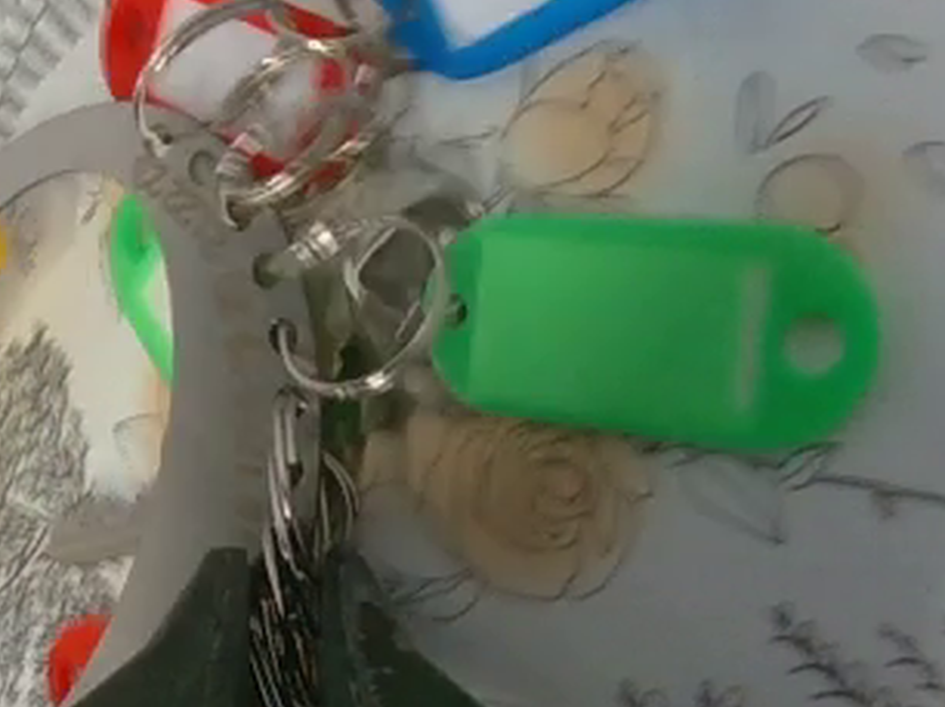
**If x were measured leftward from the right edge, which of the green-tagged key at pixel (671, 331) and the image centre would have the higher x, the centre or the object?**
the centre

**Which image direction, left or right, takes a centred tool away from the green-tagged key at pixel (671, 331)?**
left

